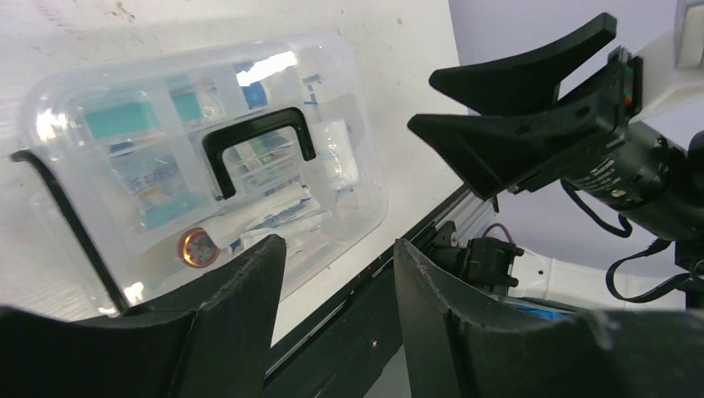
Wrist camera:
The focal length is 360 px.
1. How far must the arm move sideways so the gripper is aligned with the medicine kit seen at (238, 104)?
(1) 111 millimeters right
(2) 111 millimeters left
(2) 111 millimeters left
2. What is the remaining forward travel for the fingers to reach the medicine kit?
(1) 228 millimeters
(2) 340 millimeters
(1) 228 millimeters
